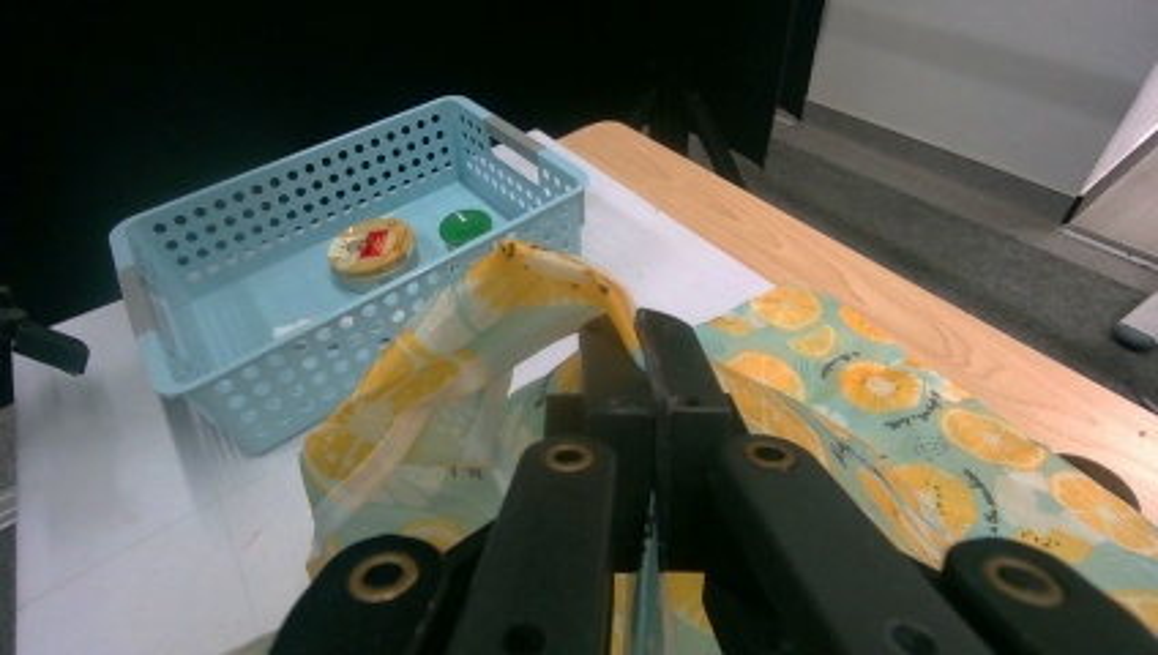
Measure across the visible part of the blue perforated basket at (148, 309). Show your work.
Actual size ≈ 28.9 cm
Edge pixels: (143, 355), (586, 184)
Apparent size = √((586 - 143)² + (355 - 184)²) = 475 px
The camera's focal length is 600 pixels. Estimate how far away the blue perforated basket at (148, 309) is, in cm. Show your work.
Depth = focal length × actual size / apparent size = 600 × 28.9 / 475 = 36.5 cm
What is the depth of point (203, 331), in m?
0.460
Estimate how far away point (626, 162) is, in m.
0.621
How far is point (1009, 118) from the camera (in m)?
1.375
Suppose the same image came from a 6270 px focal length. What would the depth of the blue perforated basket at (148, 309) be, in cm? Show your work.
Depth = focal length × actual size / apparent size = 6270 × 28.9 / 475 = 381.5 cm
